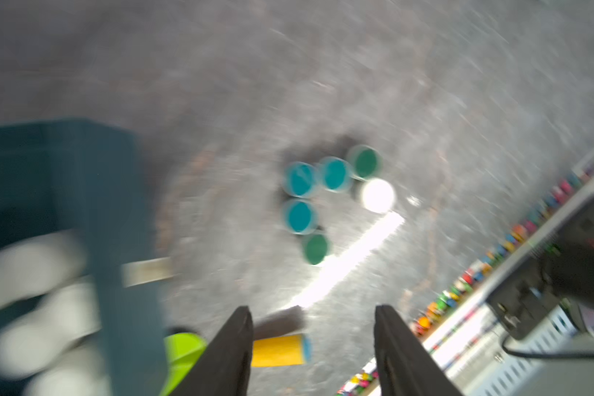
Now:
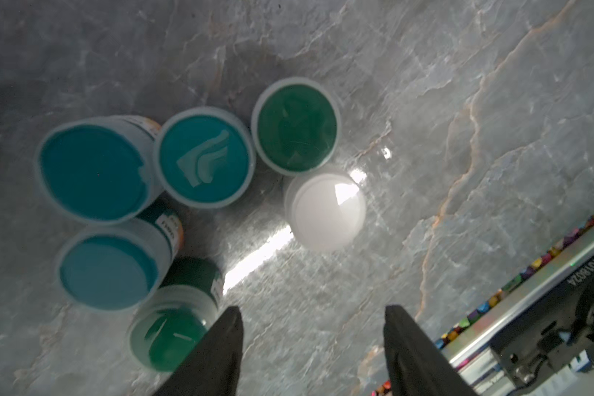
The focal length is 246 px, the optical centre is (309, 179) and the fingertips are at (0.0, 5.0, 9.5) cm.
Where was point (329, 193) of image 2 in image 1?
[377, 186]
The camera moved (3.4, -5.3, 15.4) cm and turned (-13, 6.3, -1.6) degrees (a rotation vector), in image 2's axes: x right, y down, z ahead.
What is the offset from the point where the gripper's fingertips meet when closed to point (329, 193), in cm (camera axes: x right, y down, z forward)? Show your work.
Same point in image 1: (377, 186)
Lens distortion: small
Without the rotation = (377, 186) rotated by (13, -6.3, 1.6) degrees = (350, 132)
Disparity in y = 132 - 193 = -61 px
Pixels from centre = 132 - 179 = -47 px
Depth = (focal length × move down - pixels from centre × move ahead) / disparity = (246 × (-5.3) - (-47) × 15.4) / (-61) = (-1303.8 - (-723.8)) / (-61) = -580 / (-61) = 9.5 cm
Right of the camera = (x - centre x) × depth / focal length = (329 - 309) × 9.5 / 246 = 0.8 cm
Down from the camera = (y - centre y) × depth / focal length = (193 - 179) × 9.5 / 246 = 0.5 cm
From the fingertips = (right, down, depth) - fingertips = (0.8, 0.5, 9.5) - (0.0, 5.0, 9.5) = (0.8, -4.5, 0.0) cm
Between the fingers? no
